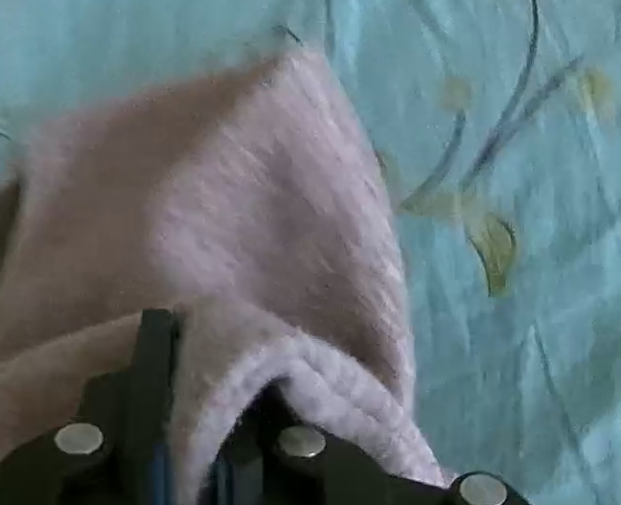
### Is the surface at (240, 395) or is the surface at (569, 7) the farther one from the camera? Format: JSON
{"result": "surface at (569, 7)"}

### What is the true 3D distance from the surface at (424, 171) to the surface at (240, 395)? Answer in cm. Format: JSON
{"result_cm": 8.6}

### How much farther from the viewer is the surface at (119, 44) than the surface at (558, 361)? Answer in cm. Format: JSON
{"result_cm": 12.1}

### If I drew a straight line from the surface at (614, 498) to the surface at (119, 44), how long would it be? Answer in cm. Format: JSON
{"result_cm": 25.3}

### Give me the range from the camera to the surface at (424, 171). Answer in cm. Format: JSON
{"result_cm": 15.2}

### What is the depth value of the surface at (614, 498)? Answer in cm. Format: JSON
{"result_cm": 10.6}

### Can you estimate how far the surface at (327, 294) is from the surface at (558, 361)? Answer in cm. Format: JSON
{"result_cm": 5.6}

